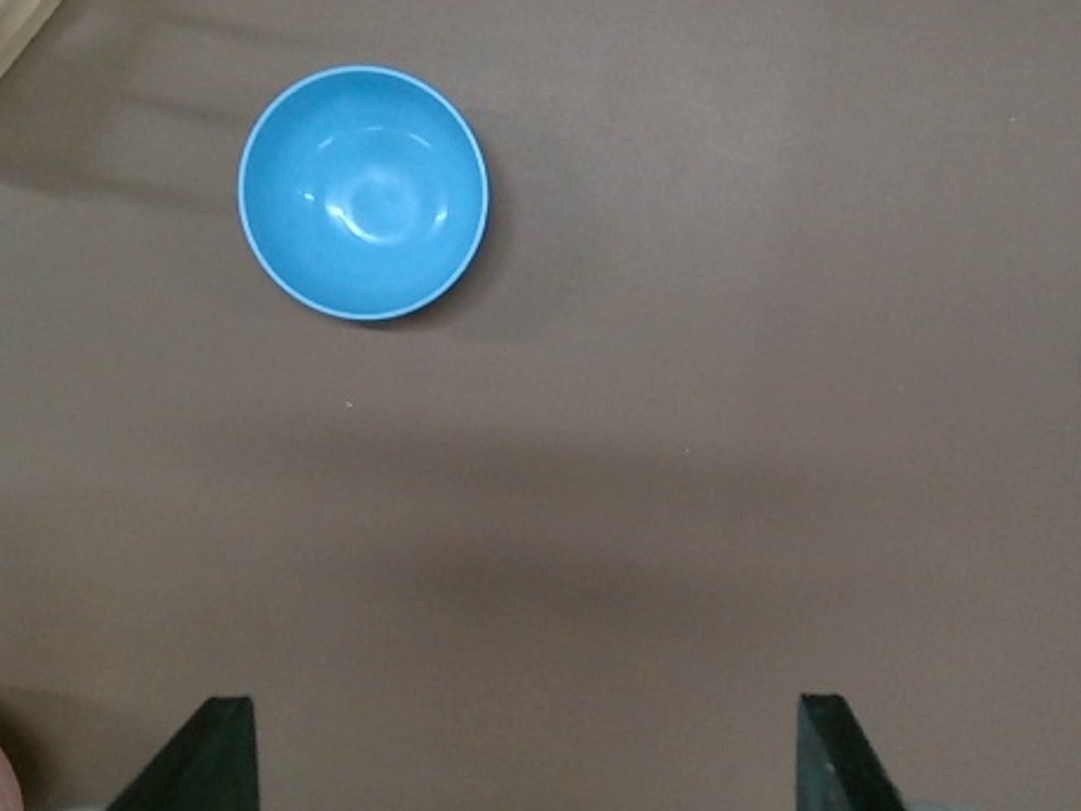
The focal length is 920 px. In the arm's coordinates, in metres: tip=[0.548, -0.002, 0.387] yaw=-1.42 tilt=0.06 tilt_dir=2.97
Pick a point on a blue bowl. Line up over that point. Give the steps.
Blue bowl: pixel (360, 178)
Where the gripper would land: (583, 375)
Offset right in the picture ≈ -0.125 m
Offset up in the picture ≈ 0.119 m
Picture right, in the arm's axes = (cos(yaw), sin(yaw)) = (cos(-1.42), sin(-1.42)) = (0.150, -0.989)
Picture up, in the arm's axes = (-sin(yaw), cos(yaw)) = (0.989, 0.150)
Move = offset right × picture right + offset up × picture up = -0.125 × (0.150, -0.989) + 0.119 × (0.989, 0.150) = (0.099, 0.141) m
Target = tip + move = (0.548, -0.002) + (0.099, 0.141) = (0.647, 0.139) m
Length of the move = √(0.099² + 0.141²) = 0.172 m
Lined up before moving (within 0.02 m)? 0.172 ≥ 0.02, so no
